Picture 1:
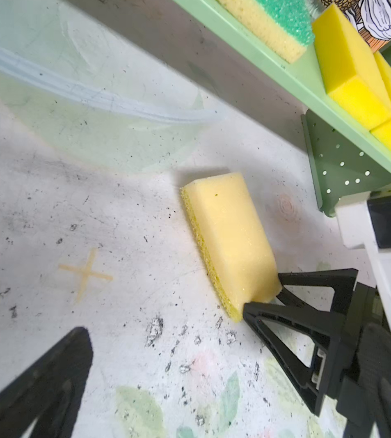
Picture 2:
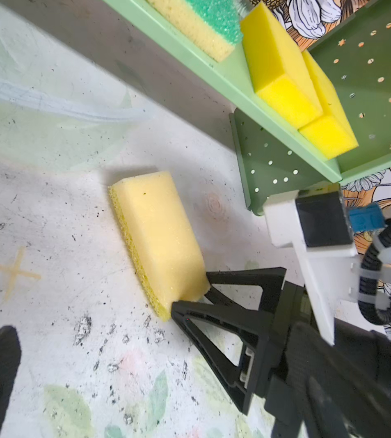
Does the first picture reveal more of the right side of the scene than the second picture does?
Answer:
no
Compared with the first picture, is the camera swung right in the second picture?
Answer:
yes
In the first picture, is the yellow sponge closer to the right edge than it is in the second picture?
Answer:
yes
